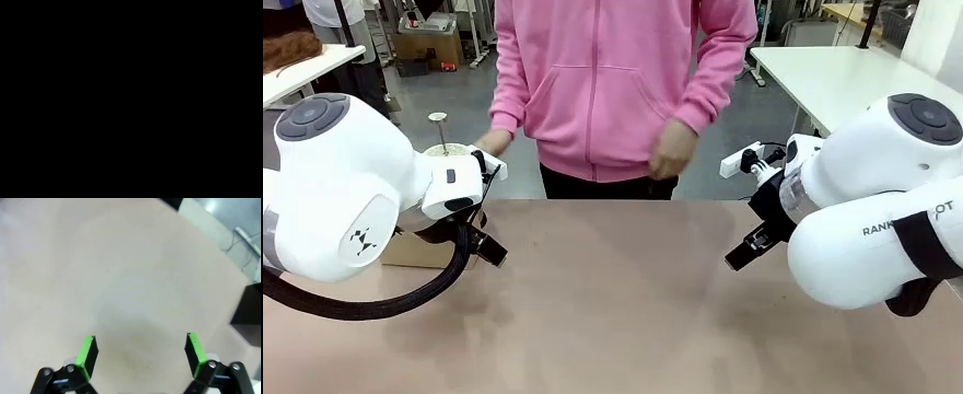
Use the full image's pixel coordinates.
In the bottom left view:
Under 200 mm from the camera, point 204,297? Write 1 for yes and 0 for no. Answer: 0
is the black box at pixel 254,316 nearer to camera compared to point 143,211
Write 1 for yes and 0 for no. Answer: 1
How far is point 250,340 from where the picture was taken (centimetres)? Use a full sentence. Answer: In this image, the depth of point 250,340 is roughly 29.4 cm.
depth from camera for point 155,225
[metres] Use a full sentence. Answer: The distance from the camera to point 155,225 is 0.317 m.
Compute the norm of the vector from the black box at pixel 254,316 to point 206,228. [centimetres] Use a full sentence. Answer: The black box at pixel 254,316 and point 206,228 sit about 139.9 cm from each other.
